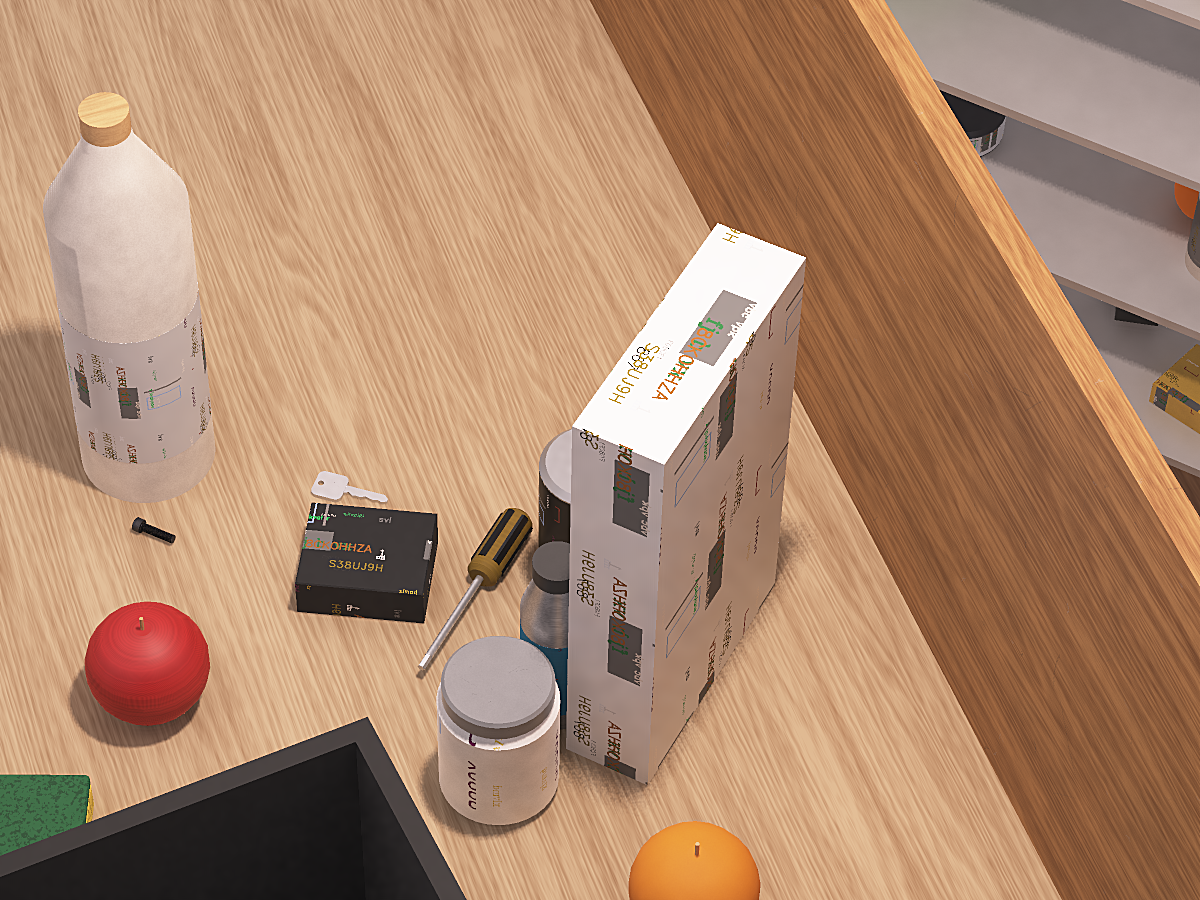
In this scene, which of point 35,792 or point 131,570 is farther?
point 131,570

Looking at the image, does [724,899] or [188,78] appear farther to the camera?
[188,78]

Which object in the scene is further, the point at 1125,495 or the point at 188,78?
the point at 188,78

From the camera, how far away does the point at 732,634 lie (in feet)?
6.757

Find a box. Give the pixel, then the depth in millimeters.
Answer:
(679, 500), 1832 millimeters

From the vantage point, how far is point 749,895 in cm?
190.0

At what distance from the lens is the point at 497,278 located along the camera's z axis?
7.491ft

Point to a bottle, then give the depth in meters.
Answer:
(129,310), 2.007 meters

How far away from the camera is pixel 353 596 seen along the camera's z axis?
2073 millimetres

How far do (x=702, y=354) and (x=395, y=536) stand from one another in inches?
13.44

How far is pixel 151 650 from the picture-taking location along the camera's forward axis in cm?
198.5

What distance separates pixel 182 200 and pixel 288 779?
0.413 metres

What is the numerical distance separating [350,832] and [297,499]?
38.1 cm

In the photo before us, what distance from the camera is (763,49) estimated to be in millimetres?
2102

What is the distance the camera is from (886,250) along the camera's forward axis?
77.68 inches

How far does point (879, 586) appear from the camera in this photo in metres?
2.114

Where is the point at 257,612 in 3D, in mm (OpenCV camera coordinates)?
(-217, 103, 2091)

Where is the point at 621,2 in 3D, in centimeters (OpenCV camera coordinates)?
(1.6, -32.5, 238.9)

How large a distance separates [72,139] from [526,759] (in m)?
0.677
